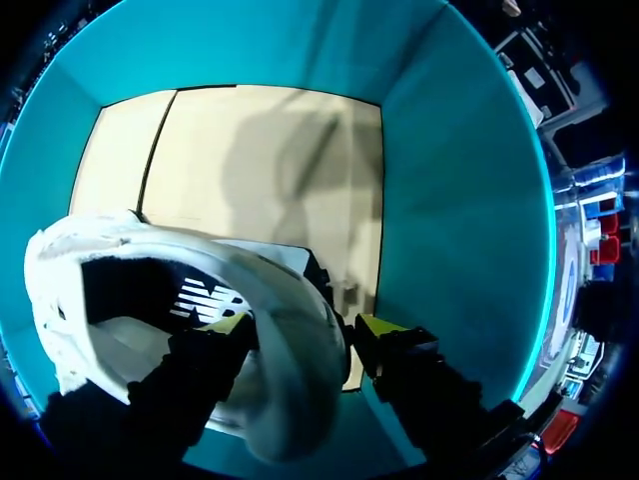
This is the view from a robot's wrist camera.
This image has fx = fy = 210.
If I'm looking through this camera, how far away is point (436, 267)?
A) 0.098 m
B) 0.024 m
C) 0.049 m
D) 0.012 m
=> A
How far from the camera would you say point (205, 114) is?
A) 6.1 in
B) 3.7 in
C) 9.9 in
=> A
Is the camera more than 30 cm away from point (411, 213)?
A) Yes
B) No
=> B
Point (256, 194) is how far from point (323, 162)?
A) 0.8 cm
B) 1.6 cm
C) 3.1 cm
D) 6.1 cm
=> D
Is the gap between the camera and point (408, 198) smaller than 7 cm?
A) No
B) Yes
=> A
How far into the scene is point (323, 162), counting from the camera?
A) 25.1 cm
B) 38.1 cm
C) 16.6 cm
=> C
